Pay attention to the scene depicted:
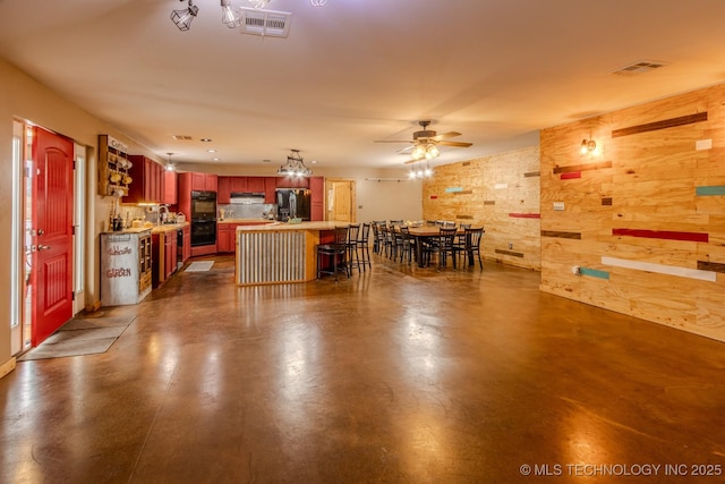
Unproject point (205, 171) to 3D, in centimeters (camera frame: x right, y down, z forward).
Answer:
(-434, -194, 1044)

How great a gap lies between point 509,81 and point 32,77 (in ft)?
14.2

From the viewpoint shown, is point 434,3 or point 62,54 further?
point 62,54

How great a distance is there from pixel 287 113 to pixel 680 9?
12.4 ft

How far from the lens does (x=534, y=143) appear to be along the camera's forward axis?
7105mm

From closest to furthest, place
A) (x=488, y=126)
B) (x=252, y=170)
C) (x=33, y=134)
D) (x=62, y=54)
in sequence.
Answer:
1. (x=62, y=54)
2. (x=33, y=134)
3. (x=488, y=126)
4. (x=252, y=170)

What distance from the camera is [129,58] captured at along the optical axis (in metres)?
3.02

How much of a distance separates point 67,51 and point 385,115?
3.18 metres

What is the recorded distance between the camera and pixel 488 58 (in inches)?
119

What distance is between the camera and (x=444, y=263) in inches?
323

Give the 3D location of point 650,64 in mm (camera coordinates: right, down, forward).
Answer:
(2406, -1484, 3148)

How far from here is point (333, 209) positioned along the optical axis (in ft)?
36.7

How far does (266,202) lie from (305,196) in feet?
3.59

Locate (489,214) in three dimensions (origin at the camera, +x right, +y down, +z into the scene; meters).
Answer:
(3.03, -0.65, 8.97)

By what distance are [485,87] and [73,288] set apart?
5.08m

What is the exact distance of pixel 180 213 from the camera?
9.23m

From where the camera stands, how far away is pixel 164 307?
4.88 metres

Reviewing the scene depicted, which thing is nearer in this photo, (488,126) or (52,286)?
(52,286)

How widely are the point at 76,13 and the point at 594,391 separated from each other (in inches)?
165

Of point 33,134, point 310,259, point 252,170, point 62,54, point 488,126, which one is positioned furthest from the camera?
point 252,170

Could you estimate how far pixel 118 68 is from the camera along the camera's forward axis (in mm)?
3242

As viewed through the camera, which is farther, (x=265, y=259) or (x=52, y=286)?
(x=265, y=259)

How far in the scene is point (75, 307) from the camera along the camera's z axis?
447 cm
